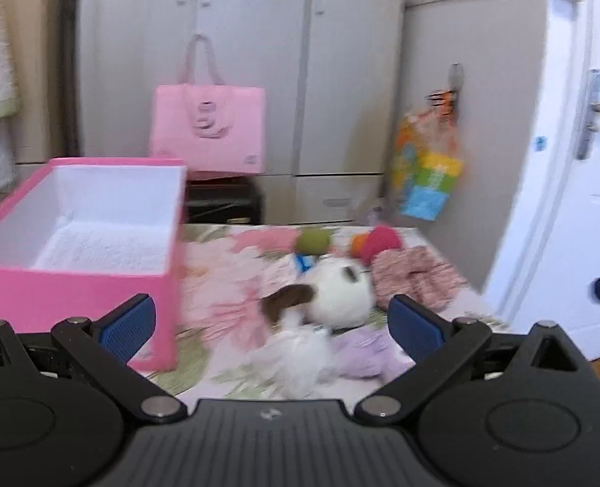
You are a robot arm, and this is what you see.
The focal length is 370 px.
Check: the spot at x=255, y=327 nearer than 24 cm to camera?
No

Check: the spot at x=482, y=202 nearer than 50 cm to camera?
No

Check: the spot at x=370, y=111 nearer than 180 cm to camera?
Yes

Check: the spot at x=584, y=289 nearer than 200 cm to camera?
Yes

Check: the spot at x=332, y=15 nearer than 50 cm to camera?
No

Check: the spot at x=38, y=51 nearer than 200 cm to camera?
Yes

